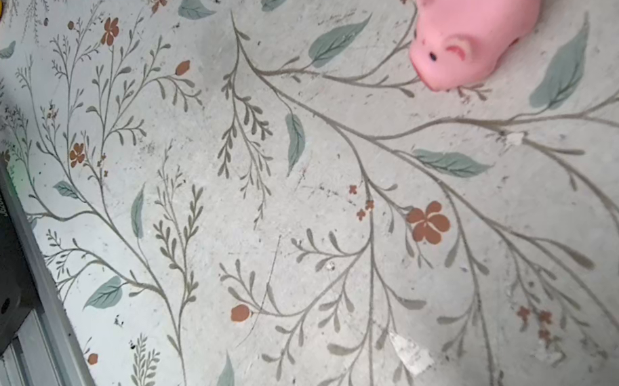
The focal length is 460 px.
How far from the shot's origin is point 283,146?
208 mm

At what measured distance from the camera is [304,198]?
0.20 m

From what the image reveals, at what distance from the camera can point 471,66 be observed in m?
0.15

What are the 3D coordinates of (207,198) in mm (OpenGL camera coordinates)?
(-50, -3, -227)

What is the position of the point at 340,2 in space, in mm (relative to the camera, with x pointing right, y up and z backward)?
(14, 80, -207)

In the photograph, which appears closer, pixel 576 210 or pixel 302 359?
pixel 576 210

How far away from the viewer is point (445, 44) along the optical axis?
0.14m

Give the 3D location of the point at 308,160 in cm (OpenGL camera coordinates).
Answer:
(0.0, 1.3, -19.9)

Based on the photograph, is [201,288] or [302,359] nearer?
[302,359]

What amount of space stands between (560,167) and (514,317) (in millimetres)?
48

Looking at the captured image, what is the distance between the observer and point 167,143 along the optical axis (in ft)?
0.82

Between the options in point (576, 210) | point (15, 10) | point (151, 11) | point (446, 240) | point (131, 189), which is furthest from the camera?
point (15, 10)

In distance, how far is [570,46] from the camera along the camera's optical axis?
15.0 centimetres

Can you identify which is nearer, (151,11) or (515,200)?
(515,200)

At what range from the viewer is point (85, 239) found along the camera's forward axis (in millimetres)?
275

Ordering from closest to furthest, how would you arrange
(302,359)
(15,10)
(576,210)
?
(576,210), (302,359), (15,10)

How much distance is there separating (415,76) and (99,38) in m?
0.23

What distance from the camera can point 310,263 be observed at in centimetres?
18.8

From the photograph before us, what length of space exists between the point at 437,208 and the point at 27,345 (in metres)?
0.27

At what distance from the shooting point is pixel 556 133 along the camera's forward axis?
14.7 cm

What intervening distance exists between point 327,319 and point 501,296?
6.6cm

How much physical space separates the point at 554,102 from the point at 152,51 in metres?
0.22

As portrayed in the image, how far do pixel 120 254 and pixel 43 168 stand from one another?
108mm
